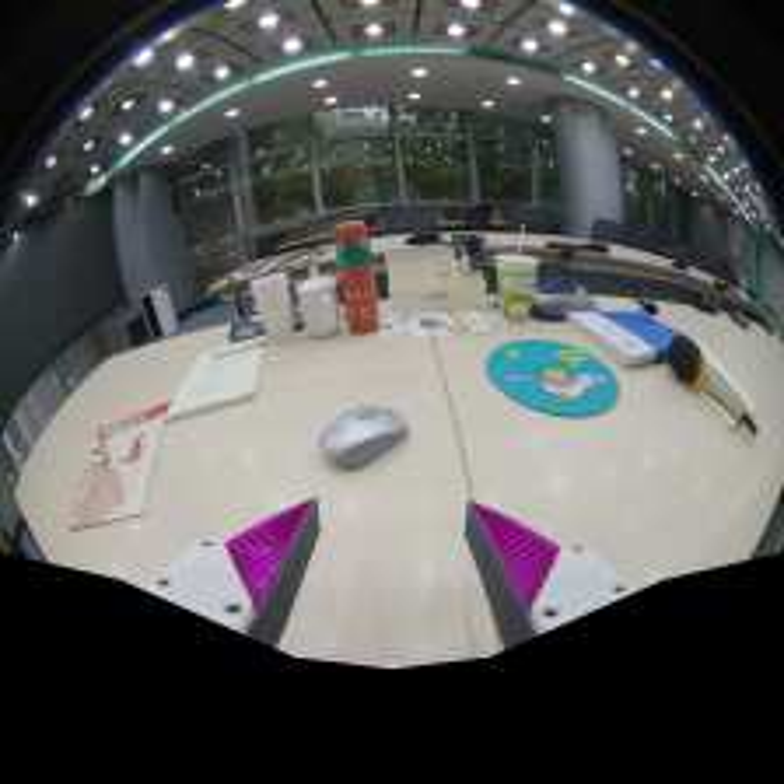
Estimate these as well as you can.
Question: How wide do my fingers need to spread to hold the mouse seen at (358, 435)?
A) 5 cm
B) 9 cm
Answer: A

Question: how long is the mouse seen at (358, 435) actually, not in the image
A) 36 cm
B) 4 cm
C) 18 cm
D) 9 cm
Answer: D

